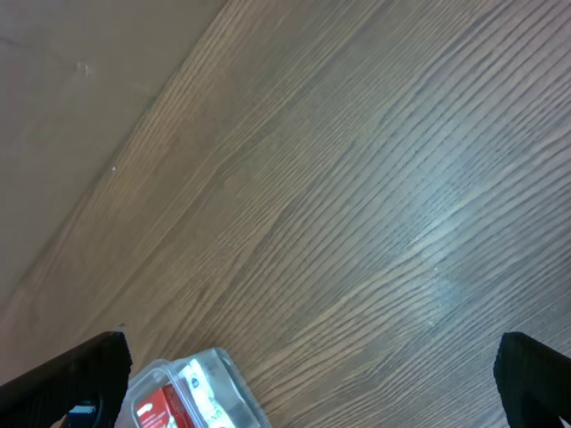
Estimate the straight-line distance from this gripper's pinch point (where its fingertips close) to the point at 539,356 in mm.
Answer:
51

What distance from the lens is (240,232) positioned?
0.476 metres

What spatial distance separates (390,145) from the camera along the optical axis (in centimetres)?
38.5

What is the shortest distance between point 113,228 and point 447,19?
0.517 m

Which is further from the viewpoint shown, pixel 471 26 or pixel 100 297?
pixel 100 297

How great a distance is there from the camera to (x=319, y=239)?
16.74 inches

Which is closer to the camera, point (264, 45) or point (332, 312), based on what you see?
point (332, 312)

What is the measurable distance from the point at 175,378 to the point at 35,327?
16.03 inches

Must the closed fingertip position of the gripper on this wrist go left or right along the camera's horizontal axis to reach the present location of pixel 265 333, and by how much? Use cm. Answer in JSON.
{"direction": "left", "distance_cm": 2.8}

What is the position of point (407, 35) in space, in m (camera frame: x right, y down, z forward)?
(0.122, -0.178, 0.376)

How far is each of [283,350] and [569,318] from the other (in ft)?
0.938

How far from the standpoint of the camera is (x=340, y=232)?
41.2cm

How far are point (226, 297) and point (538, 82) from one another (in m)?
0.402

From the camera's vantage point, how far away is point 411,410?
37.6 cm

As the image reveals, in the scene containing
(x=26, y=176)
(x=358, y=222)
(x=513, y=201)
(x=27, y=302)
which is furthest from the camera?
(x=27, y=302)

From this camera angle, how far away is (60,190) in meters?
0.593

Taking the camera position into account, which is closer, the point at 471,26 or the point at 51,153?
the point at 471,26

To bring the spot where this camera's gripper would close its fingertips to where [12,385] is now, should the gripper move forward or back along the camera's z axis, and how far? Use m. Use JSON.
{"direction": "back", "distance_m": 0.025}

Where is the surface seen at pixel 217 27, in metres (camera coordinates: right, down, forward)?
(-0.086, -0.237, 0.494)

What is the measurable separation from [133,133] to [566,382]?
0.588 meters

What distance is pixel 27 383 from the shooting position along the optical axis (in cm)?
7.0

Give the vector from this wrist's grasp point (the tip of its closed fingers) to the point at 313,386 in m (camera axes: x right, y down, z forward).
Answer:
(0.026, 0.159, 0.335)

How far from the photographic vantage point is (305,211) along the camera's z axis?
433 millimetres

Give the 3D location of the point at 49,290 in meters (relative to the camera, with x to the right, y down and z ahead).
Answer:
(-0.398, 0.130, 0.672)

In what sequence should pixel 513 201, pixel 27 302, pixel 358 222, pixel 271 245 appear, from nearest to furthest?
pixel 513 201
pixel 358 222
pixel 271 245
pixel 27 302

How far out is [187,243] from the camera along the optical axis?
20.44 inches

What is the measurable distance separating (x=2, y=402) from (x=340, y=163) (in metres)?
0.373
